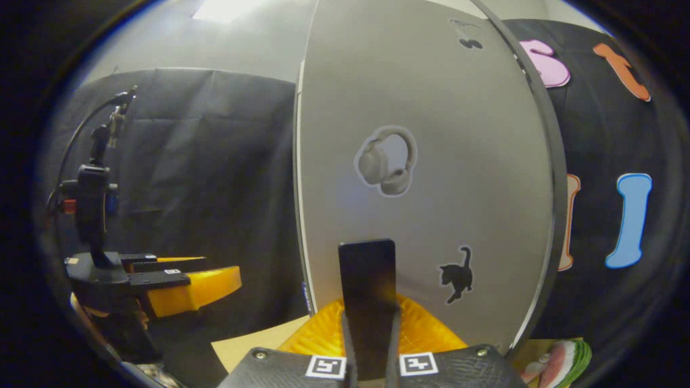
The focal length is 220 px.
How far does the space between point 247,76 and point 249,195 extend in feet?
2.11

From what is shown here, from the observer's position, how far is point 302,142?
131 millimetres

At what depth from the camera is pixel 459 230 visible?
0.436ft

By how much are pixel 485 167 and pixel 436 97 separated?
0.223ft

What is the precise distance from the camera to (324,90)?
13.3cm

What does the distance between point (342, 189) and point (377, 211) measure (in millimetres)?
26

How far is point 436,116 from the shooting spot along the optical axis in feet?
0.44

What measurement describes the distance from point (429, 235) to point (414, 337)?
0.08m

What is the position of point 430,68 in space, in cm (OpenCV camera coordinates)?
(6.2, -11.3, 13.3)

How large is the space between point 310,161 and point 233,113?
83.2 centimetres

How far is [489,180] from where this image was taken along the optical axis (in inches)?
5.22

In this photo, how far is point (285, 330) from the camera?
0.55 metres

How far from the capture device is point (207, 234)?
64.4 centimetres

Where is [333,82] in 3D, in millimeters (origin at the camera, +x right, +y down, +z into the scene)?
(-10, -88, 133)

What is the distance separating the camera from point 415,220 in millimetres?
132

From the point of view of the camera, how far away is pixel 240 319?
0.62 meters

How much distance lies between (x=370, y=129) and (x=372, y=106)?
19 millimetres

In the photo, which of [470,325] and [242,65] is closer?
[470,325]

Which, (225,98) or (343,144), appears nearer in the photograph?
(343,144)

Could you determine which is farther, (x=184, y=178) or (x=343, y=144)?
(x=184, y=178)

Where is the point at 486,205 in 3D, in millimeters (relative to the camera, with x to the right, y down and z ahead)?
(101, 8, 133)
